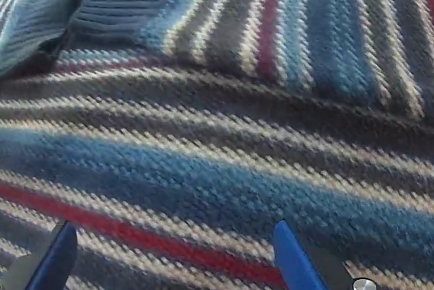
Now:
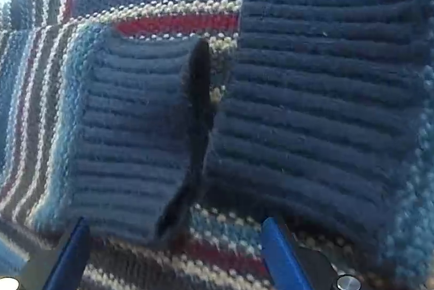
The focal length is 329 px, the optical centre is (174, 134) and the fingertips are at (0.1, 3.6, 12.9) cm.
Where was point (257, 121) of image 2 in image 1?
[96, 7]
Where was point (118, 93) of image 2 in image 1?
[37, 10]
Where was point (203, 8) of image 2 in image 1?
out of view
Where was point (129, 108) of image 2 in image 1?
[41, 14]
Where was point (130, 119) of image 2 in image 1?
[40, 18]
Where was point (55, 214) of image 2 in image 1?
out of view
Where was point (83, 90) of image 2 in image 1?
[19, 14]
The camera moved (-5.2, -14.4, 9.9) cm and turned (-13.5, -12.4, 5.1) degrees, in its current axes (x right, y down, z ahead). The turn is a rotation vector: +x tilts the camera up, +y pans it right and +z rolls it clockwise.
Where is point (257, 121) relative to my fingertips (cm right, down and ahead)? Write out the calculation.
Same point in image 1: (96, 7)
Lens distortion: too large to triangulate
Depth by eye ~ 11.8 cm
Right of the camera = (x - centre x) * depth / focal length = (257 - 174) * 11.8 / 329 = 3.0 cm
Down from the camera = (y - centre y) * depth / focal length = (121 - 134) * 11.8 / 329 = -0.5 cm
Offset = (right, down, depth) - fingertips = (3.0, -0.5, 11.8) - (0.1, 3.6, 12.9) = (2.9, -4.1, -1.1) cm
Between the fingers? no
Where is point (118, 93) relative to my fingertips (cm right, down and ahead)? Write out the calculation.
Same point in image 1: (37, 10)
Lens distortion: too large to triangulate
Depth by eye ~ 15.2 cm
Right of the camera = (x - centre x) * depth / focal length = (118 - 174) * 15.2 / 329 = -2.6 cm
Down from the camera = (y - centre y) * depth / focal length = (93 - 134) * 15.2 / 329 = -1.9 cm
Offset = (right, down, depth) - fingertips = (-2.6, -1.9, 15.2) - (0.1, 3.6, 12.9) = (-2.7, -5.5, 2.3) cm
Between the fingers? no
